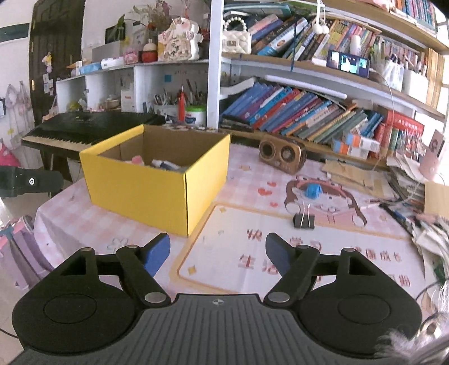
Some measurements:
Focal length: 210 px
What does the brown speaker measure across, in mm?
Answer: 83 millimeters
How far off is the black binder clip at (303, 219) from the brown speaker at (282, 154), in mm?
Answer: 241 millimeters
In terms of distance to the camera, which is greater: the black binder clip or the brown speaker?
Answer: the brown speaker
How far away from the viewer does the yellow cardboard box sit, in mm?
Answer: 322 millimeters
